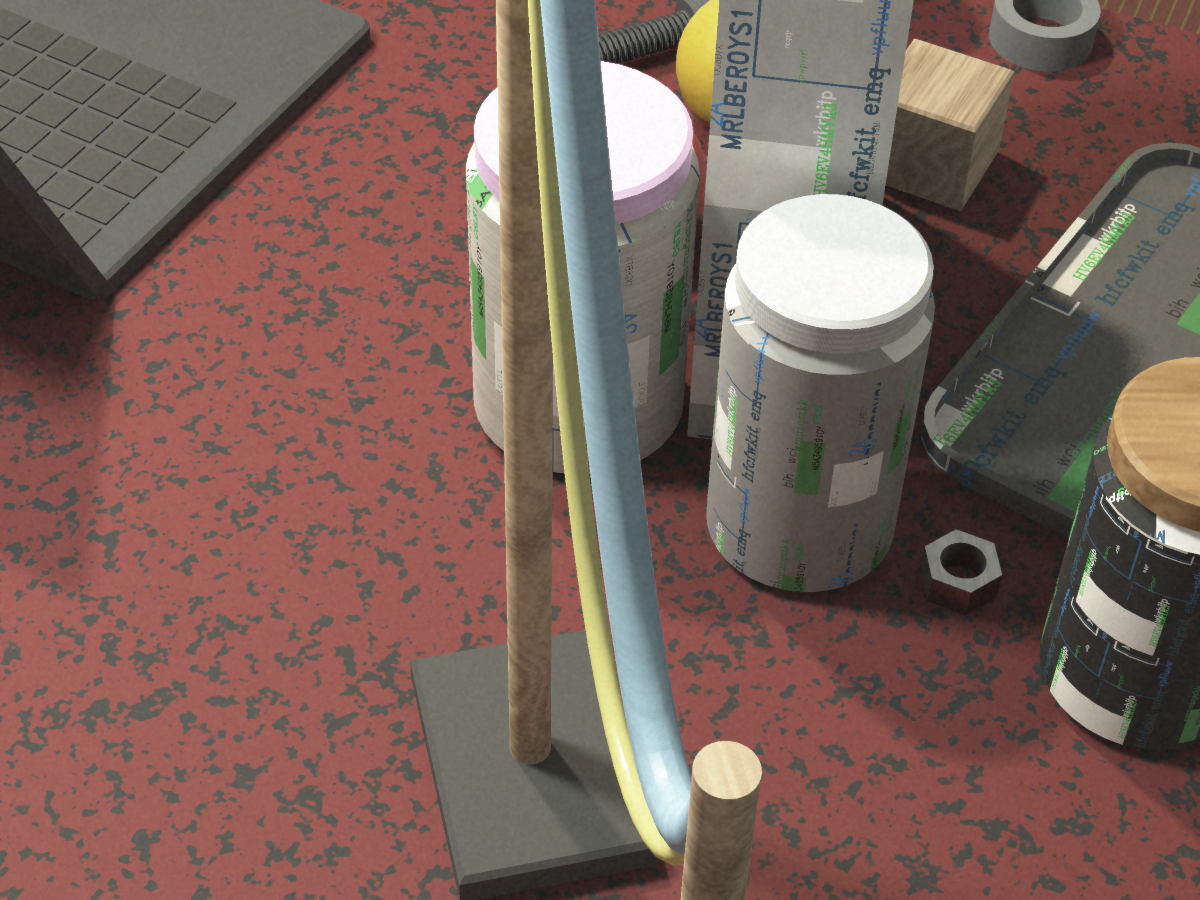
Estimate depth: the spot at (6, 37). Answer in cm. -> 99.7 cm
How far into the scene is the jar at (818, 390), counting from the camera? Answer in cm. -> 72.4 cm
How far is the spot at (1155, 243) from me, looking through this camera? Answer in cm. -> 93.5 cm
What's the distance from my viewpoint to the block at (946, 123)? Answer in cm. -> 92.0 cm
Give me the depth of the spot at (431, 744). Answer in cm. -> 74.5 cm
Find the depth of the nut at (965, 557). Answer in cm. -> 81.5 cm
which is deeper the spot at (1073, 476) or the spot at (1102, 590) -> the spot at (1073, 476)
